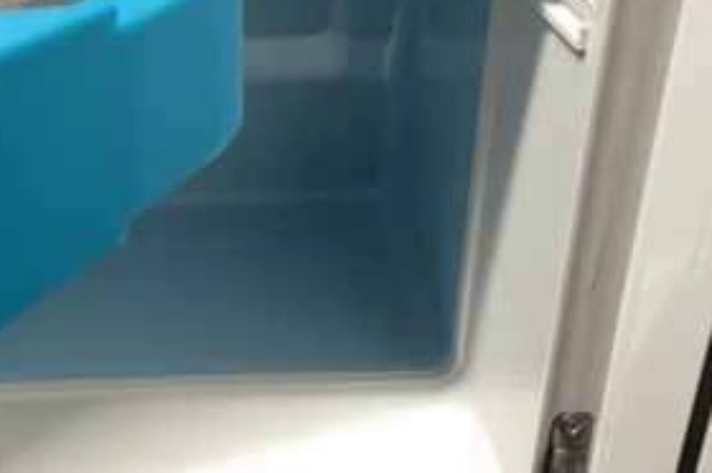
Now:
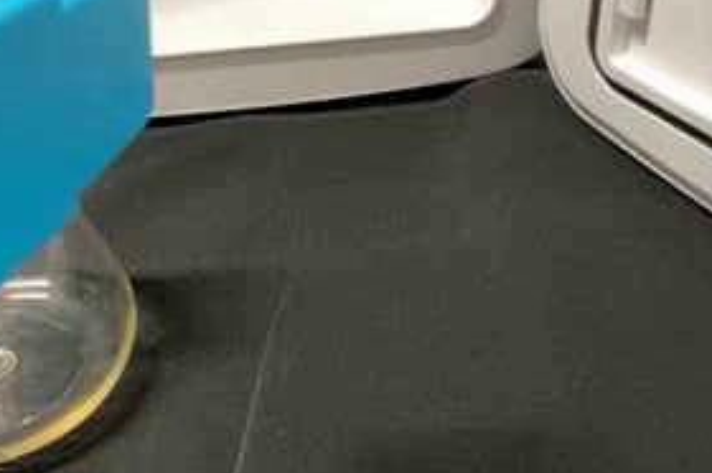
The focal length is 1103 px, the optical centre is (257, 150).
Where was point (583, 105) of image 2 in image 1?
out of view
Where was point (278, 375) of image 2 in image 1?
out of view
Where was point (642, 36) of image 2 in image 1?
out of view
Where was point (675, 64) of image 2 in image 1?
out of view
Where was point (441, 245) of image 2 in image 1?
out of view
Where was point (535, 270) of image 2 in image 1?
out of view
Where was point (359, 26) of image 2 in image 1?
out of view
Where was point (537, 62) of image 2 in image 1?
out of view
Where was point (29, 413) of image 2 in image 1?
out of view
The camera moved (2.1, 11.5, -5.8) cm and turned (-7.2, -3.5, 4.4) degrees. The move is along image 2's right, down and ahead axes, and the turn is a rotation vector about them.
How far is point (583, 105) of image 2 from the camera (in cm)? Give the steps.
In image 1: out of view, so can't triangulate
Estimated depth ~ 37.8 cm
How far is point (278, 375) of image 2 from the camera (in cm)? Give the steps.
In image 1: out of view, so can't triangulate
Estimated depth ~ 30.4 cm
